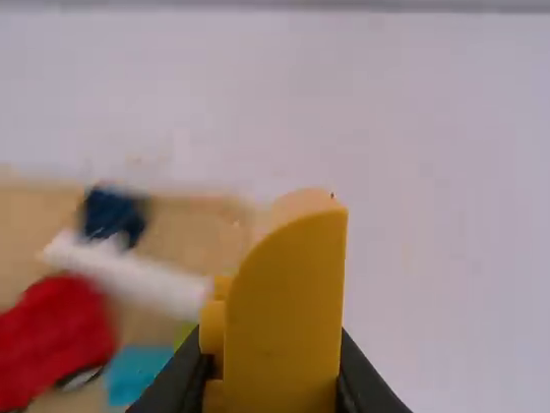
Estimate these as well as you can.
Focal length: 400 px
1. Compute the depth of the surface at [138, 225] in camera coordinates. Measure in inches. Reply in plain English.
Looks like 9.8 inches.
2. In three-dimensional space, how far apart are the surface at [138, 225] and the surface at [232, 104] in inches? Reply in plain English.
About 4.8 inches apart.
3. need distance the surface at [247, 302] to the surface at [343, 141]
Measure in inches. Reply in plain English.
Just about 9.3 inches.
4. How far is the surface at [267, 391] from where the picture was taken in inches? Reply in plain English.
Estimated at 2.8 inches.
5. Distance of the surface at [232, 104] from the lens in inches? Reply in plain English.
It's roughly 12.2 inches from the lens.
6. Is the separation between the surface at [11, 293] and the camera under 4.1 inches?
no
7. Could you estimate how far the surface at [524, 157] is from the camera in inches? Reply in plain English.
That's 10.9 inches.
8. Depth estimate for the surface at [343, 141], please. Measure in inches. Reply in plain English.
Approximately 11.4 inches.
